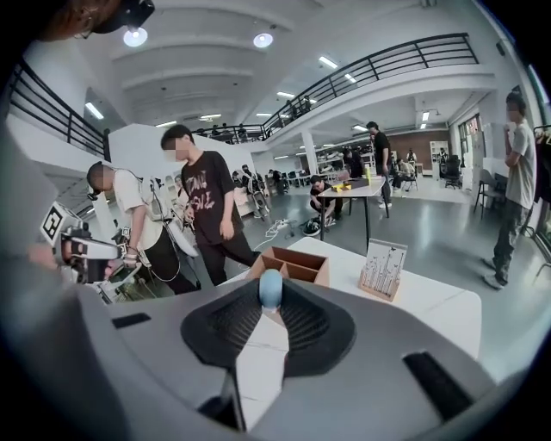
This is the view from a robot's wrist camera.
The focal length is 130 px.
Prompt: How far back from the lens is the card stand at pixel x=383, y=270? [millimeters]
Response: Its depth is about 254 mm.

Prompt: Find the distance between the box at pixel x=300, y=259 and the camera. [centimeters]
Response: It's roughly 36.4 cm from the lens.

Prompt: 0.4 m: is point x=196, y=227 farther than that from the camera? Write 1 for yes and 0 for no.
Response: 1

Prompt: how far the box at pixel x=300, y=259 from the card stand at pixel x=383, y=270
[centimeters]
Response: Just about 22.3 cm.

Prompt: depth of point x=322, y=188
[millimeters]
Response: Somewhere near 2119 mm.

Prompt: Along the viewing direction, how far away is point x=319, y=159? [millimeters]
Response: I'd say 4109 mm.

